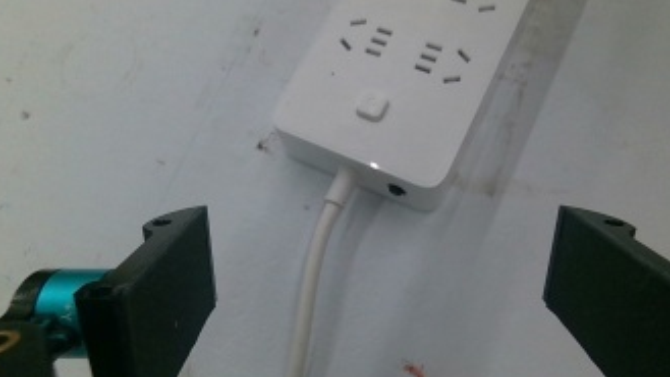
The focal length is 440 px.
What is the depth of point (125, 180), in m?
0.242
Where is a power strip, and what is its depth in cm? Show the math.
Pixel: (383, 98)
Edges: (323, 30), (484, 100)
Size in pixels = sqrt((484 - 323)^2 + (100 - 30)^2) = 176 px
Physical size: about 8.4 cm
Distance from the camera = focal length * physical size / size in pixels = 440 * 8.4 / 176 = 21.0 cm
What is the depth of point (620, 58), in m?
0.221
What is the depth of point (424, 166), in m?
0.187
